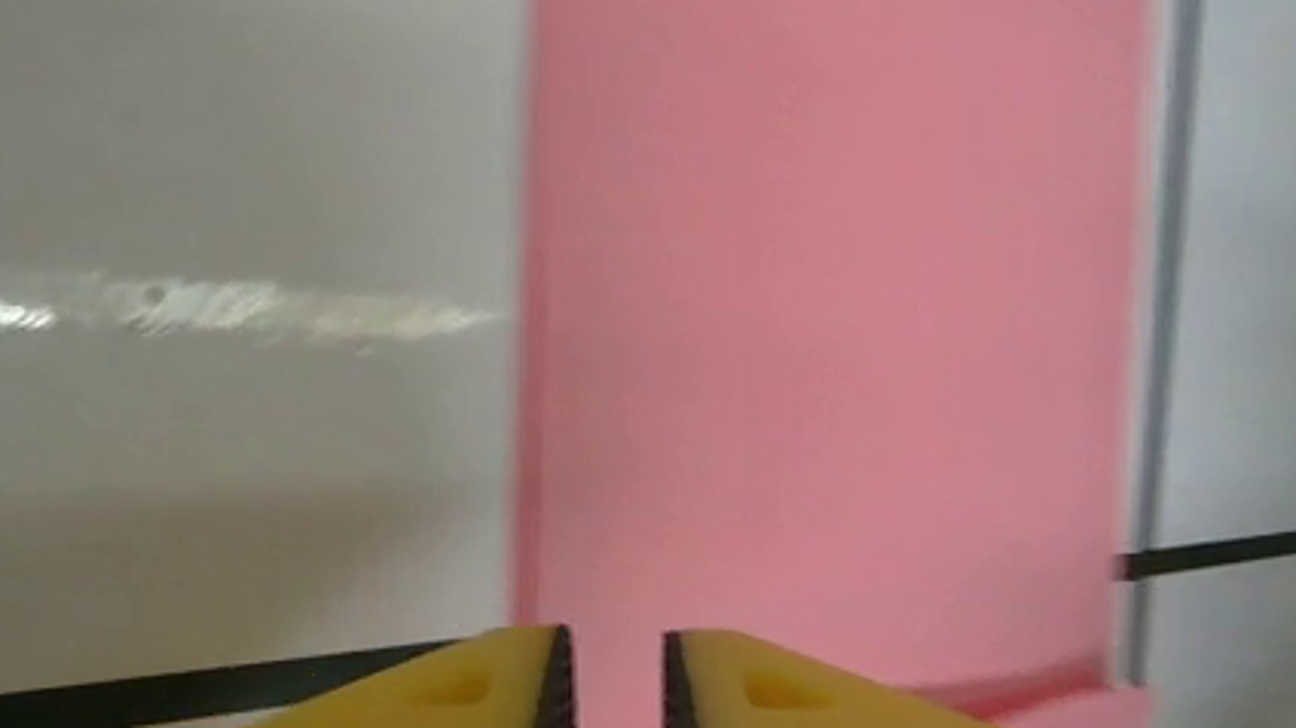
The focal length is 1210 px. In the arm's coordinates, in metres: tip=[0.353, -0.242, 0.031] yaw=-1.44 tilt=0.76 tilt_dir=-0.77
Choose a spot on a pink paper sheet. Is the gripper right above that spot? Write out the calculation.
Pink paper sheet: at (835, 126)
Spot straight below the gripper: (483, 612)
Offset right in the image ≈ 0.043 m
Offset up in the image ≈ 0.047 m
Image right, in the arm's axes = (cos(yaw), sin(yaw)) = (cos(-1.44), sin(-1.44)) = (0.130, -0.991)
Image up, in the arm's axes = (-sin(yaw), cos(yaw)) = (0.991, 0.130)
Move = offset right × image right + offset up × image up = 0.043 × (0.130, -0.991) + 0.047 × (0.991, 0.130) = (0.052, -0.037) m
New position = tip + move = (0.353, -0.242) + (0.052, -0.037) = (0.405, -0.279) m
Distance to move = √(0.052² + (-0.037)²) = 0.064 m
Lined up (within 0.02 m)? 0.064 ≥ 0.02, so no
